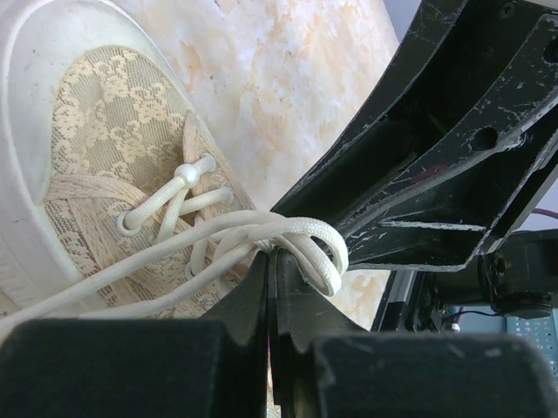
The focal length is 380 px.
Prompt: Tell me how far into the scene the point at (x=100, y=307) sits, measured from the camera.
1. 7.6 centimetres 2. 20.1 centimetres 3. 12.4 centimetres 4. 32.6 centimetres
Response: 3. 12.4 centimetres

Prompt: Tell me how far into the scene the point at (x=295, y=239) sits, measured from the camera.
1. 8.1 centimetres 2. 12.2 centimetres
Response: 2. 12.2 centimetres

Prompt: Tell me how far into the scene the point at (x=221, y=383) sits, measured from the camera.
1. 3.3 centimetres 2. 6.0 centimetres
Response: 1. 3.3 centimetres

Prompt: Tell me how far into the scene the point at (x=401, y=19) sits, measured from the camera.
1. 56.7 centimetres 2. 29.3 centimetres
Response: 1. 56.7 centimetres

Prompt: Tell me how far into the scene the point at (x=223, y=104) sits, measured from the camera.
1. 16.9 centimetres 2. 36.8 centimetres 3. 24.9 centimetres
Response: 3. 24.9 centimetres

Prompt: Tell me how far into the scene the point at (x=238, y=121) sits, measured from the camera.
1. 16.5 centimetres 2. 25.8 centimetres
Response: 2. 25.8 centimetres

